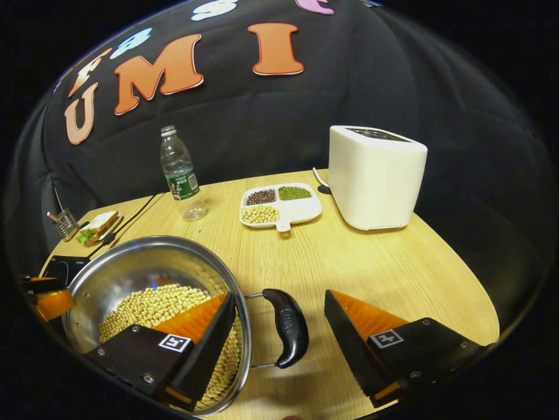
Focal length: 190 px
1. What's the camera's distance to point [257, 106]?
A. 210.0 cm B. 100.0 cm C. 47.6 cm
C
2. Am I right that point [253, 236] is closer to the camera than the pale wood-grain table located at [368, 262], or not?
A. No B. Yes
A
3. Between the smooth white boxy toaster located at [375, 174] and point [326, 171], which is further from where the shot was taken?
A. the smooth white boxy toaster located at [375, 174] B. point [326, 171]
B
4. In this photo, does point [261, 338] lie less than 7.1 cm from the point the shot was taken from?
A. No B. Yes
A
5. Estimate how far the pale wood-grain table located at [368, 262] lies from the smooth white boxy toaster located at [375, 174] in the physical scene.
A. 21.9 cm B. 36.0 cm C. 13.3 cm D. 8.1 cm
C
